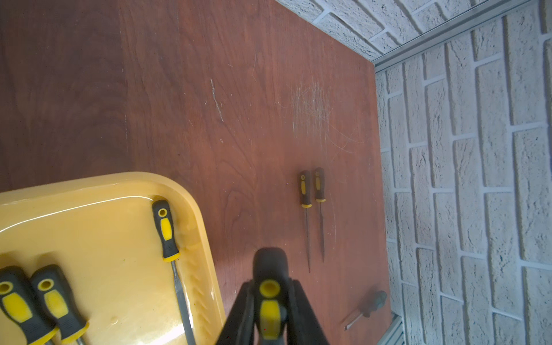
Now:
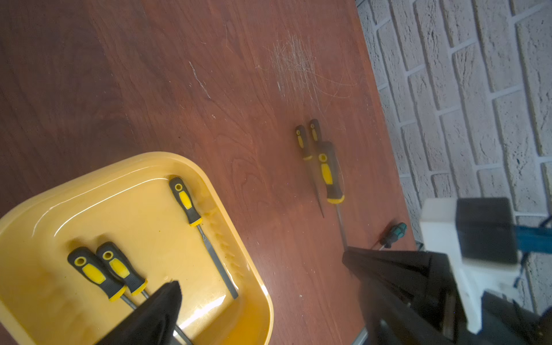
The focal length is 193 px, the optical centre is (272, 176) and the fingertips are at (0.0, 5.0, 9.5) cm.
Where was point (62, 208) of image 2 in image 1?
[6, 212]
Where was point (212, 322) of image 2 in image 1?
out of view
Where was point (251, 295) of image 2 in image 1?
out of view
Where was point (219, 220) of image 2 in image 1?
[198, 260]
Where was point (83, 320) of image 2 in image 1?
out of view
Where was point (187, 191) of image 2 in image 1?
[171, 219]
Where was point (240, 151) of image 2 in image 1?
[240, 183]
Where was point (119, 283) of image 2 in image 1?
[49, 325]
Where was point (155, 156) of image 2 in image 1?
[141, 177]
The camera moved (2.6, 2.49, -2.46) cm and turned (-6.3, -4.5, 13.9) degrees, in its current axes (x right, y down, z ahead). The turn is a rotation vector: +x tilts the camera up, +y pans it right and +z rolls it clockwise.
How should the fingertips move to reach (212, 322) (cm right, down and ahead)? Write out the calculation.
In image 1: out of view, so can't triangulate
Depth by eye ≈ 25.5 cm
Right of the camera ≈ -7.8 cm
Down from the camera ≈ 18.1 cm
From the fingertips = (right, down, depth) - fingertips = (-7.8, 18.1, 25.5) - (0.0, 5.0, 9.5) = (-7.8, 13.1, 16.0) cm
If I closed now, would that point be between the fingertips? no
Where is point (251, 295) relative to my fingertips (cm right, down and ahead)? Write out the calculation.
In image 1: out of view, so can't triangulate
Depth by eye ≈ 26.3 cm
Right of the camera ≈ -2.8 cm
Down from the camera ≈ 15.2 cm
From the fingertips = (right, down, depth) - fingertips = (-2.8, 15.2, 26.3) - (0.0, 5.0, 9.5) = (-2.8, 10.2, 16.8) cm
If I closed now, would that point be between the fingertips? no
